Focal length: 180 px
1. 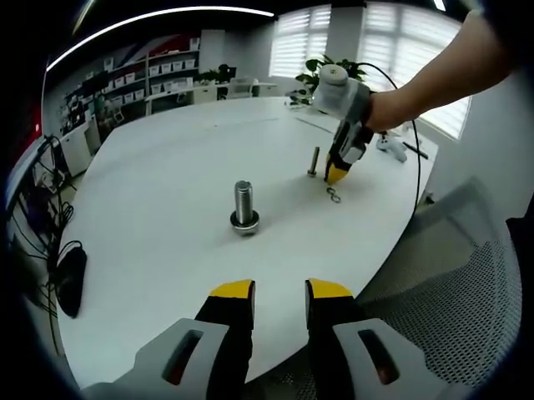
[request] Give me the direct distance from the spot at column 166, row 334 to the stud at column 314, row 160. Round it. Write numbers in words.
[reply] Thirty-two centimetres.
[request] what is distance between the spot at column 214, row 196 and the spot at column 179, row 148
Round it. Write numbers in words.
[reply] Twenty-four centimetres.
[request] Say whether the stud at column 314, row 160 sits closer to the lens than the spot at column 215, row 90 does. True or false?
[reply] True.
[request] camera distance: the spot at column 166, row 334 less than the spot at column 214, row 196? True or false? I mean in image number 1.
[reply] True.
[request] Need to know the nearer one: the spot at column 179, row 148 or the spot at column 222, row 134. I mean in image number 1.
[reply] The spot at column 179, row 148.
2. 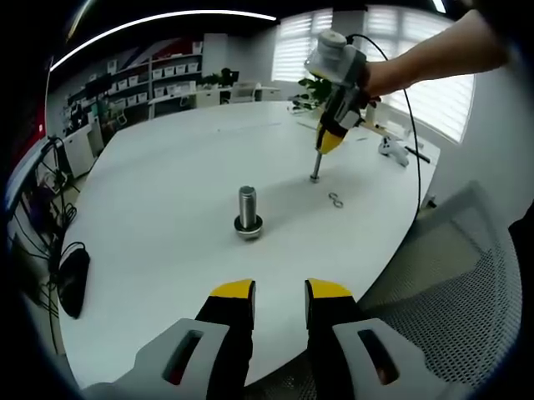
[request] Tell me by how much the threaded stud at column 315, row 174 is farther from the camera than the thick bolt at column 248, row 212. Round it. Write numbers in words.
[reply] Thirteen centimetres.
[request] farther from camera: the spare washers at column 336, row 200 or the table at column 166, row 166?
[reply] The table.
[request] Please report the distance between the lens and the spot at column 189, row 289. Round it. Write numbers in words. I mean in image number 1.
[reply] Sixteen centimetres.
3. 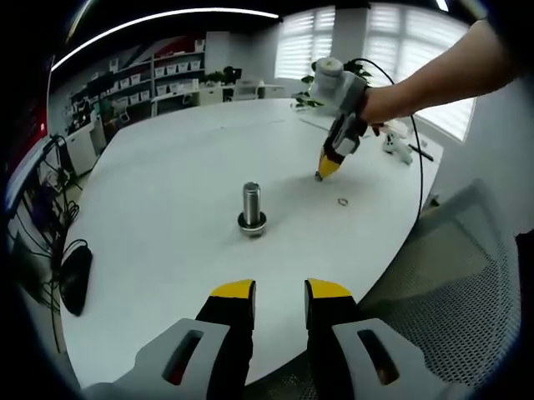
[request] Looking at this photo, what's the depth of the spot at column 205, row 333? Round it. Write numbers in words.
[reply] Five centimetres.
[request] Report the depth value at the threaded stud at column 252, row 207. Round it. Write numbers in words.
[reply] Twenty centimetres.
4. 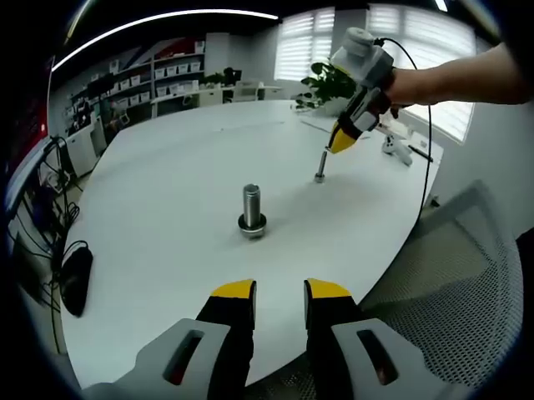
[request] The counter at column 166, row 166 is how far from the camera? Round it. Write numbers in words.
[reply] Thirty-five centimetres.
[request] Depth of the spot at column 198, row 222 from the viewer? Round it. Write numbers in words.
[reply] Twenty-three centimetres.
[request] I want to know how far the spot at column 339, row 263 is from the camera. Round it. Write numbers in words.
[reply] Twenty centimetres.
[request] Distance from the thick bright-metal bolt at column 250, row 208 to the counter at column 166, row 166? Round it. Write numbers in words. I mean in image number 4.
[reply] Twenty-nine centimetres.
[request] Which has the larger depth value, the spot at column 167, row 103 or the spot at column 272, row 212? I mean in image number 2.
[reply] The spot at column 167, row 103.
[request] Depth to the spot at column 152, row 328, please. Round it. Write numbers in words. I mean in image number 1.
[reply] Eleven centimetres.
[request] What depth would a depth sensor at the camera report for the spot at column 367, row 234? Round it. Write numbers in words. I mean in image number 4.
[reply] Twenty-four centimetres.
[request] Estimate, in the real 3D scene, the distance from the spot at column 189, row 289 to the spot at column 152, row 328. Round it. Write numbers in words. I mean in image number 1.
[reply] Seven centimetres.
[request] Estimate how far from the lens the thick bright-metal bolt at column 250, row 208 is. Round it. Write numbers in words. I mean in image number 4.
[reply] Twenty centimetres.
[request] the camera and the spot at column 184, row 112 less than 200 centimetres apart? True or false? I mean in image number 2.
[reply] True.
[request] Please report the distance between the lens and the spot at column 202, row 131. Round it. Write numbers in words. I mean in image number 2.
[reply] Fifty-four centimetres.
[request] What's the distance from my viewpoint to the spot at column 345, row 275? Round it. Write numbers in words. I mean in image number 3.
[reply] Nineteen centimetres.
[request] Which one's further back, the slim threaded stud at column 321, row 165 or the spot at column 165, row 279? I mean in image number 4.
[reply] The slim threaded stud at column 321, row 165.
